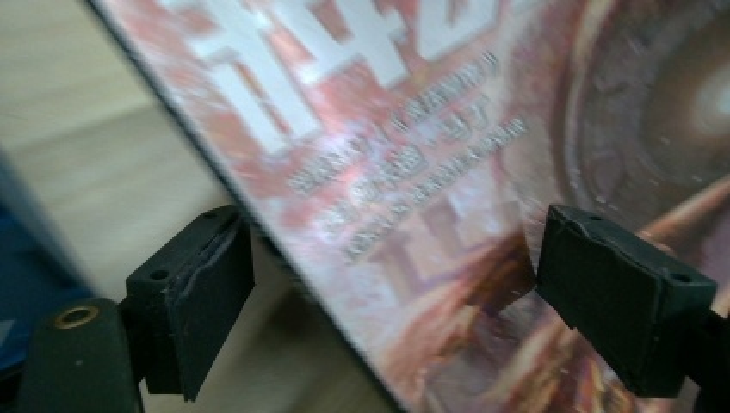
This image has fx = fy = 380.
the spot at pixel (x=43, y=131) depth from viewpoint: 12.6 centimetres
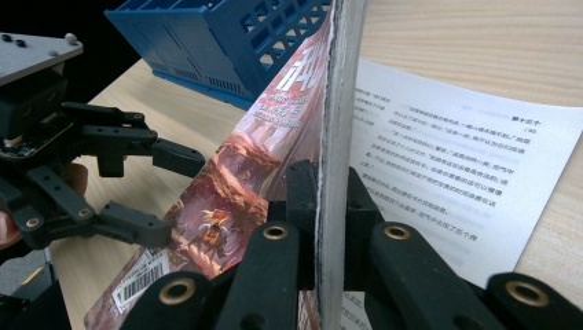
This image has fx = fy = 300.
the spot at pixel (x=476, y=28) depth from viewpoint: 22.7 centimetres
